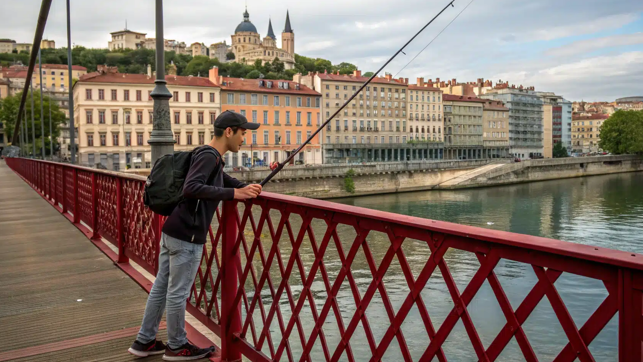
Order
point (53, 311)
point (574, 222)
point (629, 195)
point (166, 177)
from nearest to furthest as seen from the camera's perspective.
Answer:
1. point (166, 177)
2. point (53, 311)
3. point (574, 222)
4. point (629, 195)

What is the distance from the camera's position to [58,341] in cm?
382

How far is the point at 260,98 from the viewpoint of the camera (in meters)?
61.0

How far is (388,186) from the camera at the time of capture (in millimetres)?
52546

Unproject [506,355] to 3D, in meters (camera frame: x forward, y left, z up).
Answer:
(11.05, -3.56, -3.35)

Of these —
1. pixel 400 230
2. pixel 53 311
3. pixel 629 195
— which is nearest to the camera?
pixel 400 230

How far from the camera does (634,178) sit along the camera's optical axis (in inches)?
2441

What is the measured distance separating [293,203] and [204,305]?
5.95ft

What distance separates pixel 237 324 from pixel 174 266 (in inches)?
20.0

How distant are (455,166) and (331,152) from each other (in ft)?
55.8

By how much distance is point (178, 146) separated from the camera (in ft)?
183

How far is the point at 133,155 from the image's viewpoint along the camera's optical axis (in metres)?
55.5

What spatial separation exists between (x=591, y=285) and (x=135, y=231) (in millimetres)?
13545

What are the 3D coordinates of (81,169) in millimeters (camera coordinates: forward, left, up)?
(8607, 3558, 166)

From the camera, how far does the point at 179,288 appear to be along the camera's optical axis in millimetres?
3290

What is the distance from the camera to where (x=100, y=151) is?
179 ft

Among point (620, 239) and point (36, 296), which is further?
point (620, 239)

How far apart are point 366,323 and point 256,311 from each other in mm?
10248

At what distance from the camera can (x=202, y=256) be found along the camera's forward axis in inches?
147

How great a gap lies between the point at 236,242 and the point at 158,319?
691mm

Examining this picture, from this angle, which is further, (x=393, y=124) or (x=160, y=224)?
(x=393, y=124)

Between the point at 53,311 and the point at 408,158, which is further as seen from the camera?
the point at 408,158

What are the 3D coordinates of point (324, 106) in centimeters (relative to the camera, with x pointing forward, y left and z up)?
(6894, -35, 885)
